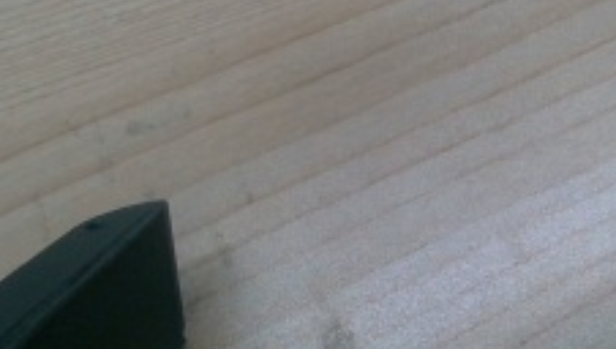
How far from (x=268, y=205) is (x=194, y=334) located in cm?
2.8

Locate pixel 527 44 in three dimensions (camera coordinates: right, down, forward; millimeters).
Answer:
(50, -30, 130)

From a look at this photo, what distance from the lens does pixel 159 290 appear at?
3.42 inches

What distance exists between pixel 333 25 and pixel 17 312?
3.64 inches

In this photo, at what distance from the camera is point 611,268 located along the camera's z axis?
10.9cm

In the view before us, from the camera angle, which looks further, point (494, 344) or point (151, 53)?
point (151, 53)

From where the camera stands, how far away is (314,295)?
0.115 metres

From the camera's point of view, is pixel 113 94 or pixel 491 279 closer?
pixel 491 279

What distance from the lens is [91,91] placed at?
0.441ft

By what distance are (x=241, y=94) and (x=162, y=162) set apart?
0.071ft

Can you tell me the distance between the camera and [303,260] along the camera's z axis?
118mm

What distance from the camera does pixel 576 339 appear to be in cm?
10.5

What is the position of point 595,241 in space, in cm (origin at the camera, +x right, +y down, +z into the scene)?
(5.8, 1.3, 11.2)

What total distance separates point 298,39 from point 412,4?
0.092 feet

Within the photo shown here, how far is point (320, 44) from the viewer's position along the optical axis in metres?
0.134

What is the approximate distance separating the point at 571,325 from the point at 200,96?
0.089 metres

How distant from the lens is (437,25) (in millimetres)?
133

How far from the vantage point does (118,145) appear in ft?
0.423

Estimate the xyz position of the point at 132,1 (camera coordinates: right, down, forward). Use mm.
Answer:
(-39, -39, 143)
